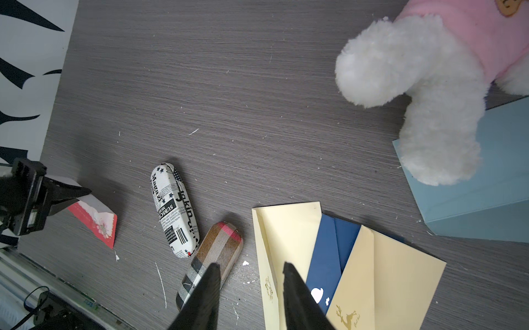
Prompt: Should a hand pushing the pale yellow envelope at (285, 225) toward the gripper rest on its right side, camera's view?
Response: Yes.

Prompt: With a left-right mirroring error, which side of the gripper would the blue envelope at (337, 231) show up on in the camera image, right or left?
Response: Left.

